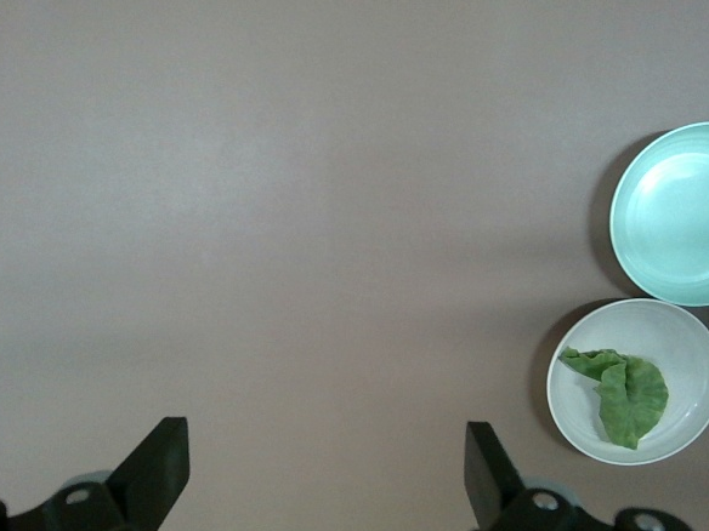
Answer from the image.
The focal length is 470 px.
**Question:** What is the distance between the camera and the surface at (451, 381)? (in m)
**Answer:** 0.555 m.

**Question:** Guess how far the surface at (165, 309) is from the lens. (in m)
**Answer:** 0.552 m.

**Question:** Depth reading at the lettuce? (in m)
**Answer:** 0.520 m.

